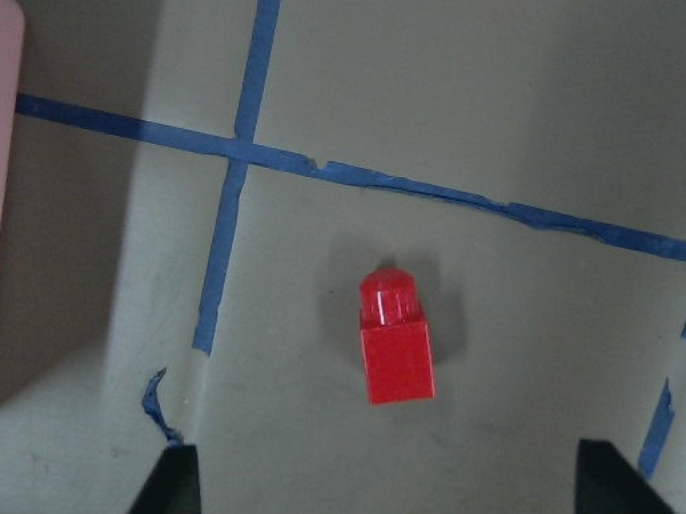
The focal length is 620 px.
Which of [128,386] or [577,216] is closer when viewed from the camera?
[577,216]

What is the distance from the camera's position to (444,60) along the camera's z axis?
0.917 feet

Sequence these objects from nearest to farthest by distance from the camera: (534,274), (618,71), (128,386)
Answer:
(618,71), (534,274), (128,386)

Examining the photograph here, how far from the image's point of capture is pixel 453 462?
329 mm

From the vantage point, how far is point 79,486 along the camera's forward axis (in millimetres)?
338

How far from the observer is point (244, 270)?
30.6 cm

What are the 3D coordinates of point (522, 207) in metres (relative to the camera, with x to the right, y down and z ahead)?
(0.086, -0.024, 0.295)

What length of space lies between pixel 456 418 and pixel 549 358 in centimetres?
5.6

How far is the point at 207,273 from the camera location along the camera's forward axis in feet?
1.007

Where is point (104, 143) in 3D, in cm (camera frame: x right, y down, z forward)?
(-11.4, -5.4, 29.3)

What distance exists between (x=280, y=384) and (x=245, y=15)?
0.593 ft

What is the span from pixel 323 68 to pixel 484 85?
0.244 feet

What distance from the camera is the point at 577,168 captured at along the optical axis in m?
0.290

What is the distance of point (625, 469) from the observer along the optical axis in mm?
129

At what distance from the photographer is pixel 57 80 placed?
0.286 meters

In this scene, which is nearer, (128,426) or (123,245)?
(123,245)

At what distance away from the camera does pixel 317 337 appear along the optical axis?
0.314 m

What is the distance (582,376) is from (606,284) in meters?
0.049

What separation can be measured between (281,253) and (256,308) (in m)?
0.031

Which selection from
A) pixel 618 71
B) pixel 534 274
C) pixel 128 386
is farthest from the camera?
pixel 128 386

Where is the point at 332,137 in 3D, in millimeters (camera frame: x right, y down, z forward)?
(-5, -56, 289)

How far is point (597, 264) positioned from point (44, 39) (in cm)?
28.2

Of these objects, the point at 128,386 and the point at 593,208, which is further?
the point at 128,386
